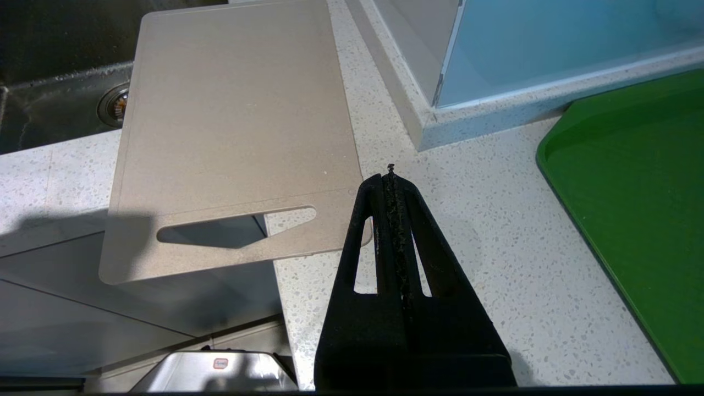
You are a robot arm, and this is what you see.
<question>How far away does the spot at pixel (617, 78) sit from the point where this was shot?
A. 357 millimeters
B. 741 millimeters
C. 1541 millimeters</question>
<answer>A</answer>
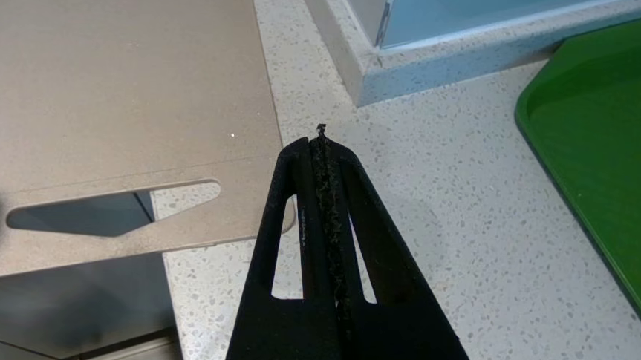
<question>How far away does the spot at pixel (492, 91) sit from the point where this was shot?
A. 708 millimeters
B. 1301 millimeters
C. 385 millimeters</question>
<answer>C</answer>
